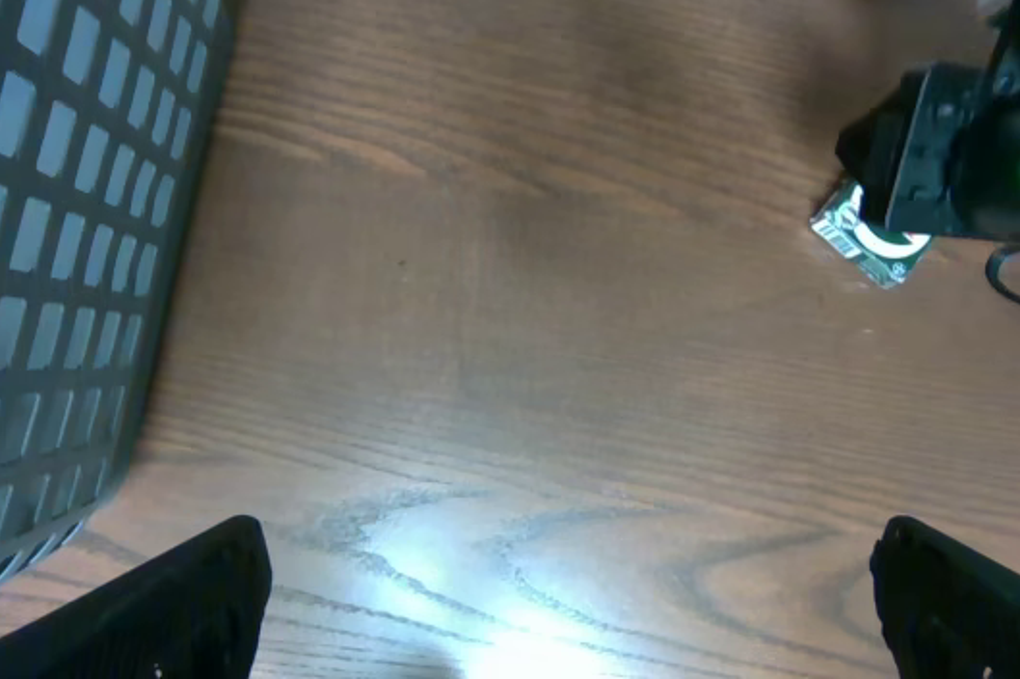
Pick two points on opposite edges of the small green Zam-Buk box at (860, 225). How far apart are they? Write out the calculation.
True size ≈ 6.7 cm
Edges: (829, 200), (913, 268)
Size in the image = sqrt((913 - 829)^2 + (268 - 200)^2) = 108 px
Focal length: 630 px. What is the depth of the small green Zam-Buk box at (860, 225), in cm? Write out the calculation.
Depth = focal length * true size / size in the image = 630 * 6.7 / 108 = 39.1 cm
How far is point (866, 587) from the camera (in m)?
0.388
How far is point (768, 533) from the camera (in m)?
0.385
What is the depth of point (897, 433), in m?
0.397
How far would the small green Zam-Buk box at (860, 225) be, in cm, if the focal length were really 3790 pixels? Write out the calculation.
Depth = focal length * true size / size in the image = 3790 * 6.7 / 108 = 235.1 cm
